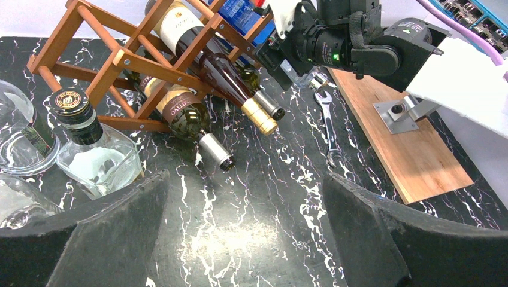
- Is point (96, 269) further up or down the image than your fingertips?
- In the image, point (96, 269) appears further down.
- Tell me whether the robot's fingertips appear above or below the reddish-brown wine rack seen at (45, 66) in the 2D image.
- The robot's fingertips appear below the reddish-brown wine rack seen at (45, 66) in the 2D image.
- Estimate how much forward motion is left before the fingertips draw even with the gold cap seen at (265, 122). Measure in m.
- Estimated 0.214 metres.
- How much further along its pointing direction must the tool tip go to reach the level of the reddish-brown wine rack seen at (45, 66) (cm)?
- Around 23.6 centimetres forward.
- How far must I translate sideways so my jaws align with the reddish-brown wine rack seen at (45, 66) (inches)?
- Roughly 11.3 inches left for the reddish-brown wine rack seen at (45, 66).
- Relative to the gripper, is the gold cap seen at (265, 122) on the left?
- no
